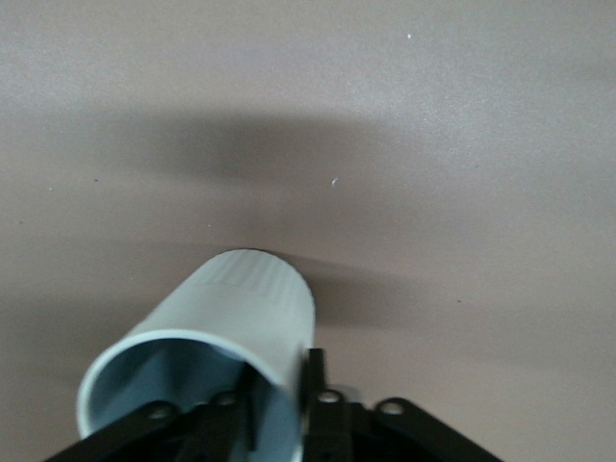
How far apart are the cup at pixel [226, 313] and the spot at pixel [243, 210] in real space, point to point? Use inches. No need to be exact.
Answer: 3
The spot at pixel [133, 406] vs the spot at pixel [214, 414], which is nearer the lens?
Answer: spot at pixel [214, 414]
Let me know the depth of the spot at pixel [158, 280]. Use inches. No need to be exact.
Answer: 9
